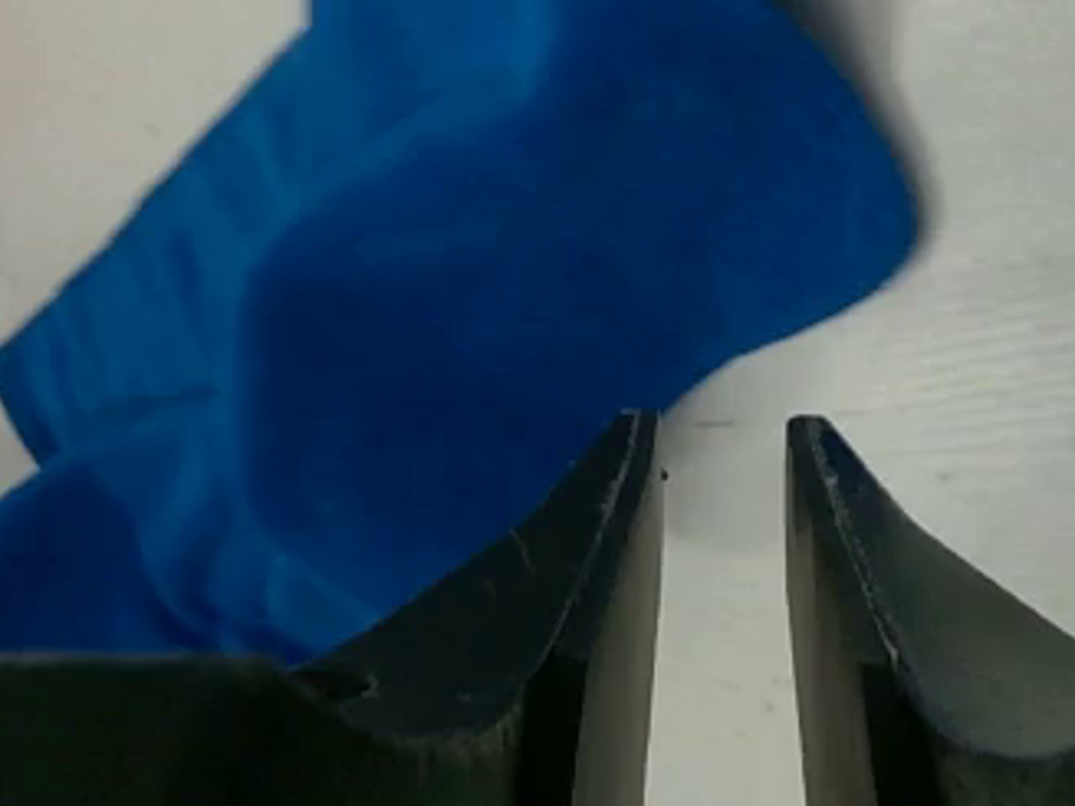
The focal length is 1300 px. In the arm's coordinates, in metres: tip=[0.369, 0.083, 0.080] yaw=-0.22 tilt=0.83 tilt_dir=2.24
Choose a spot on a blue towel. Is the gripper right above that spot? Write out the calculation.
Blue towel: at (544, 172)
Where the gripper would land: (1019, 267)
Gap right in the image ≈ -0.070 m
Gap up in the image ≈ 0.009 m
Image right, in the arm's axes = (cos(yaw), sin(yaw)) = (cos(-0.22), sin(-0.22)) = (0.976, -0.218)
Image up, in the arm's axes = (-sin(yaw), cos(yaw)) = (0.218, 0.976)
Move = gap right * image right + gap up * image up = -0.070 * (0.976, -0.218) + 0.009 * (0.218, 0.976) = (-0.066, 0.024) m
Target = tip + move = (0.369, 0.083) + (-0.066, 0.024) = (0.303, 0.107) m
Length of the move = sqrt((-0.066)^2 + 0.024^2) = 0.070 m
Lined up (within 0.02 m)? 0.070 >= 0.02, so no
